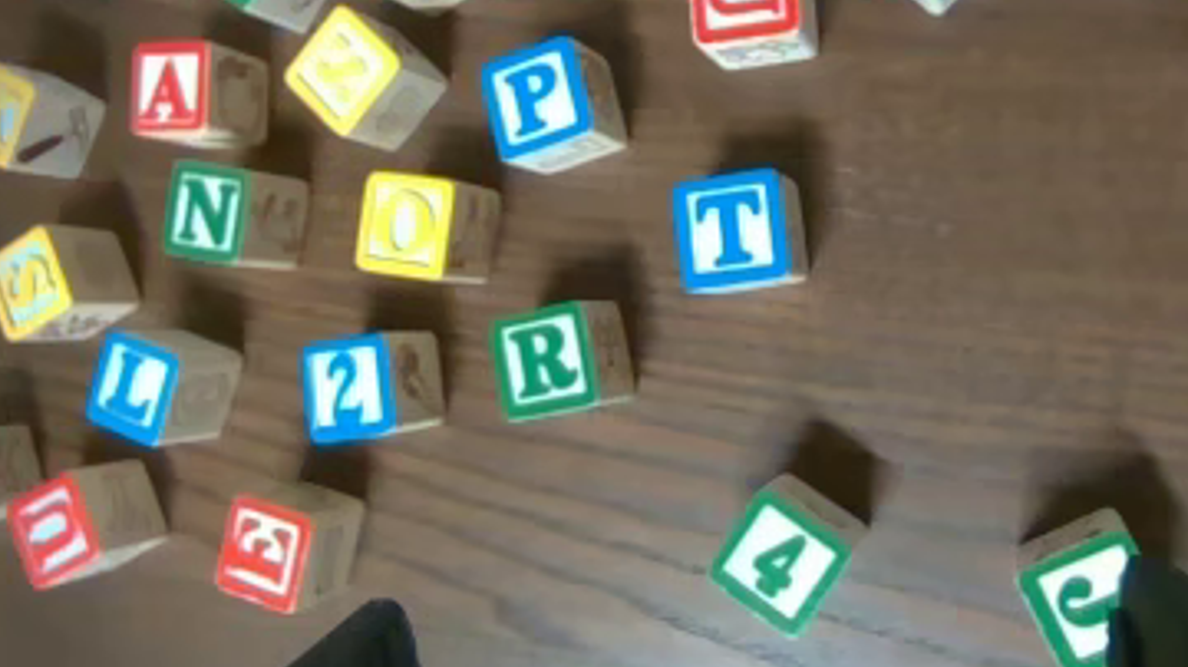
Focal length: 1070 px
Question: Where would you grab the yellow cube located at (361, 77), its left or right side, to pull it in toward the middle of the image?
[a] left [b] right
Answer: [b]

Question: If one arm comes in from the left edge of the photo and another from the right, which arm is nearer to the yellow cube located at (361, 77), right or left?
[a] right [b] left
Answer: [b]

